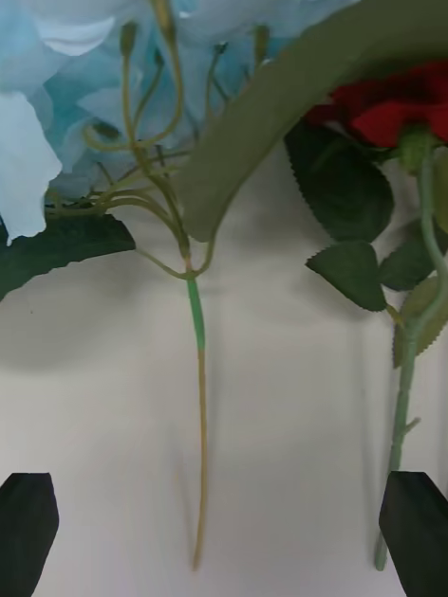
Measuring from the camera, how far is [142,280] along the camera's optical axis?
0.574ft

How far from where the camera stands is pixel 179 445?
19.5cm

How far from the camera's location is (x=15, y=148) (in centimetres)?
9.6

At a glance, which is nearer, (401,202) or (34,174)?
(34,174)

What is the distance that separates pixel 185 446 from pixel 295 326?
0.086m

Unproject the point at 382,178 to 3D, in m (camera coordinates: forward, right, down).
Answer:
(0.170, 0.072, -0.055)

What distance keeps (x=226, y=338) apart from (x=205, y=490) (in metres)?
0.088

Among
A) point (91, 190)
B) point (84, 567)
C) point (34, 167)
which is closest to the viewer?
point (34, 167)

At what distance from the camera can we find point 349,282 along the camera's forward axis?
6.32 inches

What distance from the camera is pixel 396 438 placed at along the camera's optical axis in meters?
0.209

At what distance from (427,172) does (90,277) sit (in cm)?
15.2

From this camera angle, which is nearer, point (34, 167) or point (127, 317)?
point (34, 167)

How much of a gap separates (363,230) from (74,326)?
14.0 centimetres

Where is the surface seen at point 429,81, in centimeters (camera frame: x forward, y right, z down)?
(11.7, 6.5, -6.9)

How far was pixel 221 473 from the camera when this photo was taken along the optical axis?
20.3cm

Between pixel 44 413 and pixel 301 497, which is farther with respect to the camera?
pixel 301 497

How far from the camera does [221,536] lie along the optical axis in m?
0.212

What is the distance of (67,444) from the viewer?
18.5 cm

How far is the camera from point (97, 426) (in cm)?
18.5

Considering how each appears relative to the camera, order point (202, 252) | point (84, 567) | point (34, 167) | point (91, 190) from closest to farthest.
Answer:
point (34, 167) → point (91, 190) → point (202, 252) → point (84, 567)

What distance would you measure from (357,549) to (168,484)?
0.131 metres

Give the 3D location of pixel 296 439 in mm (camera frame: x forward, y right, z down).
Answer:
(207, 40, 79)

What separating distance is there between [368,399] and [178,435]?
108 millimetres
